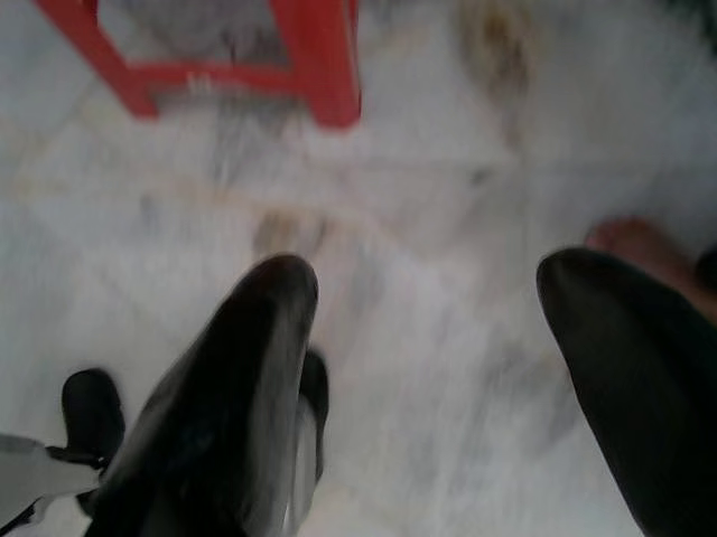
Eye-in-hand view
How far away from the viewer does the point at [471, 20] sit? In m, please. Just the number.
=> 0.666
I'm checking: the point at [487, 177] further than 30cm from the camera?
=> Yes
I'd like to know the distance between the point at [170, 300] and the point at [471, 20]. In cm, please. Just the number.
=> 59.9
